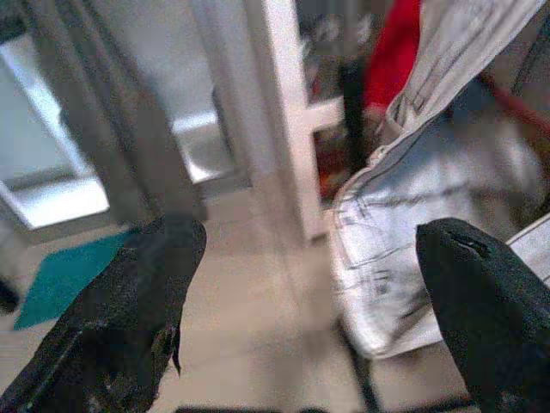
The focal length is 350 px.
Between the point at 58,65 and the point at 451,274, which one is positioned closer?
the point at 451,274

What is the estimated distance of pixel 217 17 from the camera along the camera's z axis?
0.95 meters

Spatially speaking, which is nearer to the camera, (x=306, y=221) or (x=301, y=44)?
(x=301, y=44)

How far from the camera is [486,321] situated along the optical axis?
0.231 ft

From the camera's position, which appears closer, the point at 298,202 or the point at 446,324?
the point at 446,324

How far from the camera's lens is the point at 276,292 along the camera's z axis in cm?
99.1

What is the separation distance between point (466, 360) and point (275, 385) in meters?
0.84

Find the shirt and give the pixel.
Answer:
(430, 216)

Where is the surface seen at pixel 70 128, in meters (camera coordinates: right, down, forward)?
(-0.596, -0.224, 0.995)

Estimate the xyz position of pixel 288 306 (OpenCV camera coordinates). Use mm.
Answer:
(27, 272, 952)

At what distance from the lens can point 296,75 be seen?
0.76 meters

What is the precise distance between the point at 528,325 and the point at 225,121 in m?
1.19

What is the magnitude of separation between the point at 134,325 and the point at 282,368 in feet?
2.82

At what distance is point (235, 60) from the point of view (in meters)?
1.02

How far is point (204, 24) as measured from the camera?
990 millimetres

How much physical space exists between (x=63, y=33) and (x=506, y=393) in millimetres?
1055

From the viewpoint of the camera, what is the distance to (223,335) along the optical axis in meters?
0.93

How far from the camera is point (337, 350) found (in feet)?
2.79
